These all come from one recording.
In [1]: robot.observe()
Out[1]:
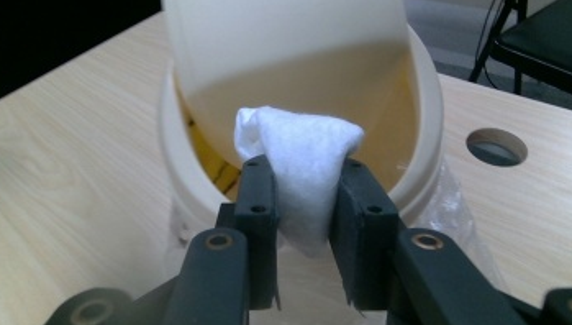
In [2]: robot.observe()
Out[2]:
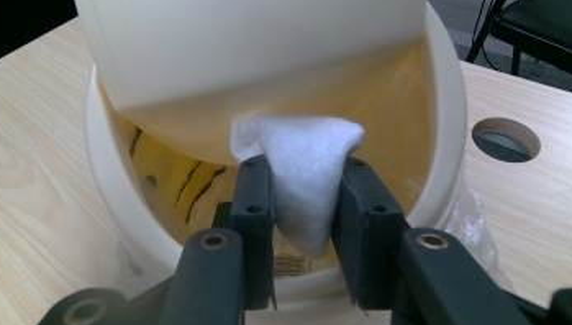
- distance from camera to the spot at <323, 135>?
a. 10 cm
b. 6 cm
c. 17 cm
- a
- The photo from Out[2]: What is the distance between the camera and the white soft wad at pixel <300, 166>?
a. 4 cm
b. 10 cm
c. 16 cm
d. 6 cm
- b
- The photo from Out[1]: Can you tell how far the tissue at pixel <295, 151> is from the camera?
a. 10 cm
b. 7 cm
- a
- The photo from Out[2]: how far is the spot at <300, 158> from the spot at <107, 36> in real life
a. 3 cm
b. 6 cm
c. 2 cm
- b
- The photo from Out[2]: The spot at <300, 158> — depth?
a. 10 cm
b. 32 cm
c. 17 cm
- a
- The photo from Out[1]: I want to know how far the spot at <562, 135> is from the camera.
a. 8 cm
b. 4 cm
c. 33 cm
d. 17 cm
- c
